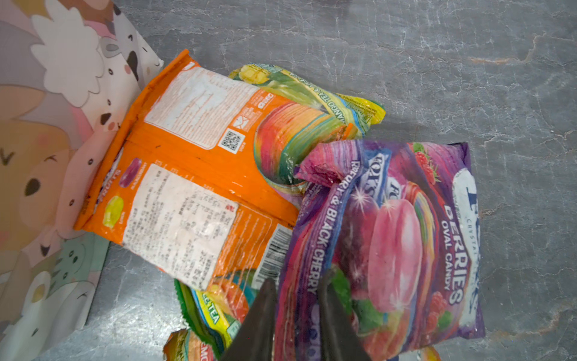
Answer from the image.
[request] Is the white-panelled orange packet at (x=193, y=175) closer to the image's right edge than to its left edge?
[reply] No
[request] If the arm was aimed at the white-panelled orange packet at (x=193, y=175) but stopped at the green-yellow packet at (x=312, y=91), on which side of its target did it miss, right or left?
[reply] Right
